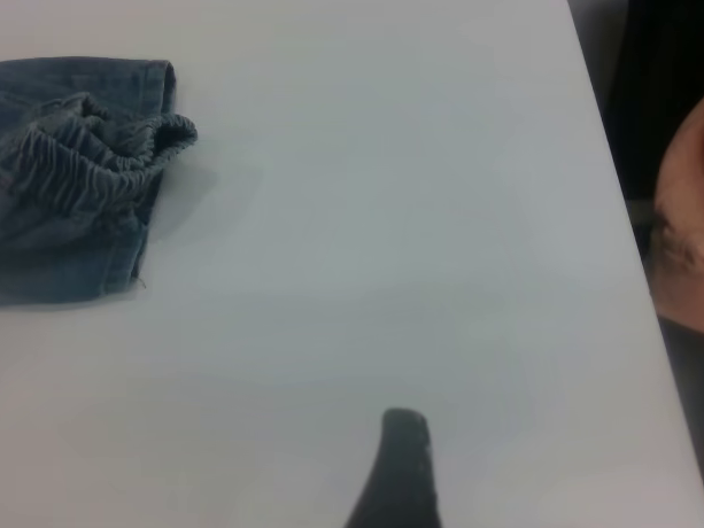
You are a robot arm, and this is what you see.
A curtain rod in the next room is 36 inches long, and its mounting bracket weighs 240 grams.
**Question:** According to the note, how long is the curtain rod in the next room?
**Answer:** The curtain rod is 36 inches long.

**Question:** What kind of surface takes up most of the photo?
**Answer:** A plain white tabletop

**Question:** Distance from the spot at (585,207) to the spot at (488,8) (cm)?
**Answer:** 22

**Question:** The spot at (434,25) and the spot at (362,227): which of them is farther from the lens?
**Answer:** spot at (434,25)

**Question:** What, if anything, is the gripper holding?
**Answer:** The gripper doesn't appear to be holding anything.

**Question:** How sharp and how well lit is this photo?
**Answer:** It is evenly lit but somewhat soft, with the dark shape at the bottom edge looking blurry.

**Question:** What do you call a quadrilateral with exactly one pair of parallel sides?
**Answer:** A trapezoid (or trapezium)

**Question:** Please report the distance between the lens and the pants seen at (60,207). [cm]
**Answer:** 43

